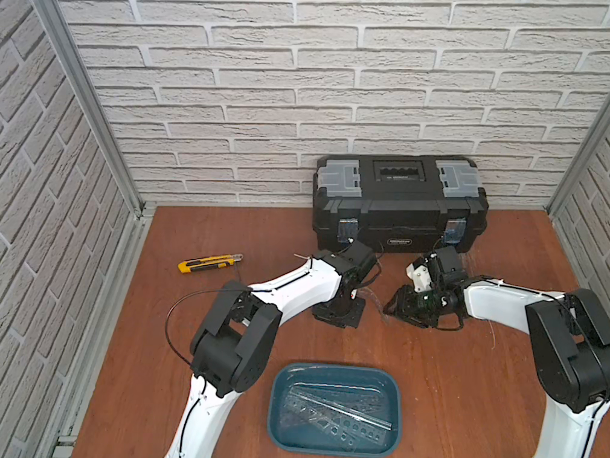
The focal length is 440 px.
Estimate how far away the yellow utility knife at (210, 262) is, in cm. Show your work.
Edge pixels: (177, 267), (242, 257)
True span ~ 16.2 cm
Span in the image = sqrt((242 - 177)**2 + (267 - 257)**2) = 66 px
Depth = focal length * true span / span in the image = 440 * 16.2 / 66 = 108.0 cm
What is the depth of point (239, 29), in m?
0.891
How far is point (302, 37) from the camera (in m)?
0.904
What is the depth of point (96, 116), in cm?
101.5
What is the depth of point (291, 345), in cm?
96.1
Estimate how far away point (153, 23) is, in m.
0.885
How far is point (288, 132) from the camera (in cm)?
109.3
